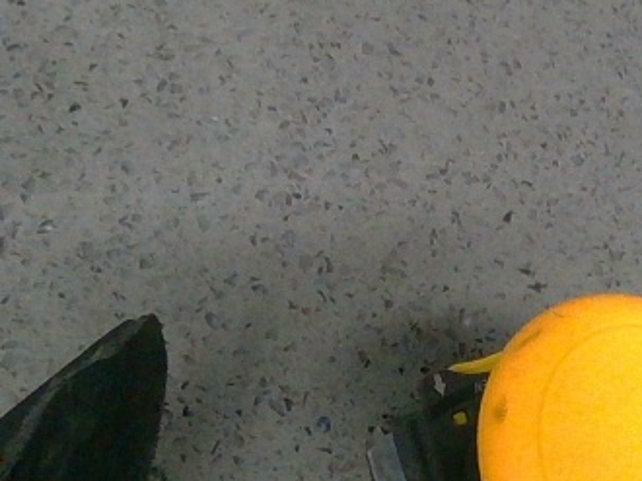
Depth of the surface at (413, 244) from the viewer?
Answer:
17.4 cm
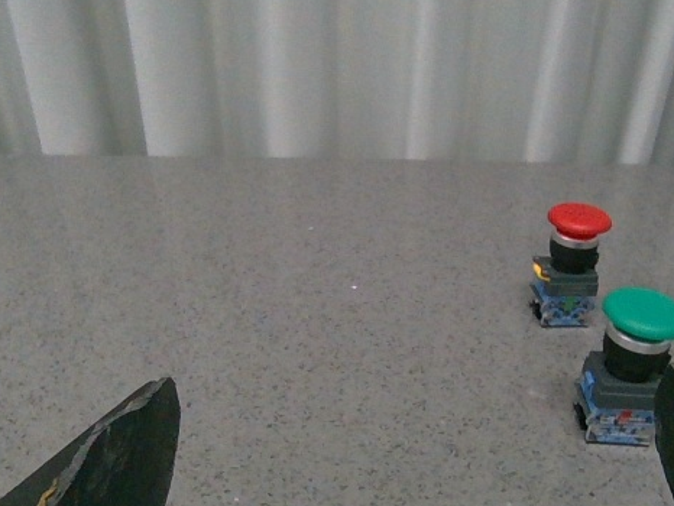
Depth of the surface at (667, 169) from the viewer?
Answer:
64.3 cm
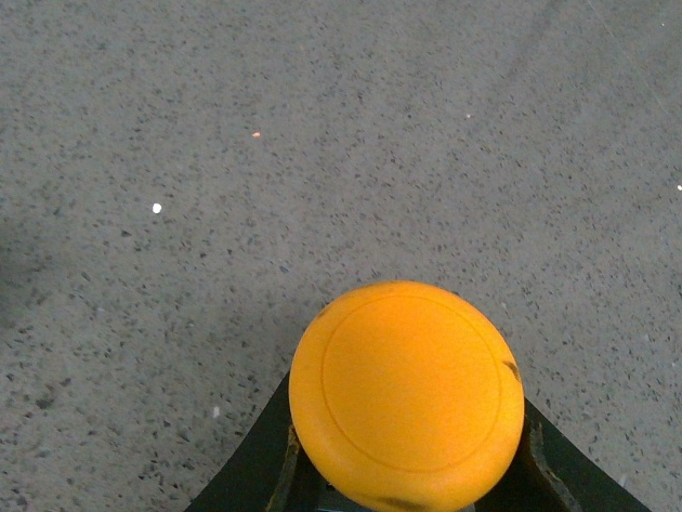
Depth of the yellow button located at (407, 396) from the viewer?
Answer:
6.6 cm
